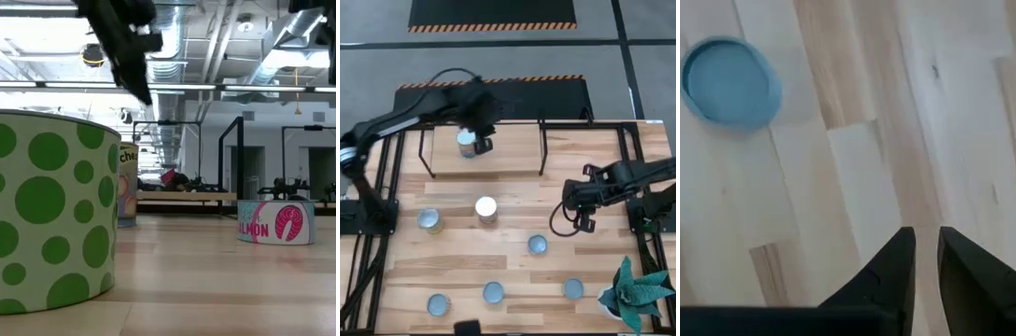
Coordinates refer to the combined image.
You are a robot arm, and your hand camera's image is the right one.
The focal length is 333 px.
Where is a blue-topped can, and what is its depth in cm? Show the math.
Position in the image: (728, 82)
Edges: (724, 125), (738, 39)
Size in pixels = √((738 − 724)² + (125 − 39)²) = 87 px
Actual size ≈ 6.2 cm
Depth = focal length × actual size / size in pixels = 333 × 6.2 / 87 = 23.7 cm
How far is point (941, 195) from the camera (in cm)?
29.3
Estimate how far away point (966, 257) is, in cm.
8.1
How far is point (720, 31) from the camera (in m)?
0.261
